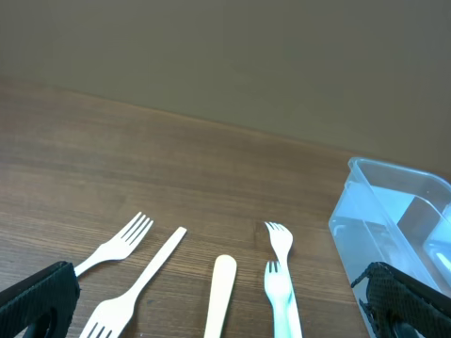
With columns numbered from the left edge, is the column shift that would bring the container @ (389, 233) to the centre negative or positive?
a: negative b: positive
a
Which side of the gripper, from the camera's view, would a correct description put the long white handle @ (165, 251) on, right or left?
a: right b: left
b
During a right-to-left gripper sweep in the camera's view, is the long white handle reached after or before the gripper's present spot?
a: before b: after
b
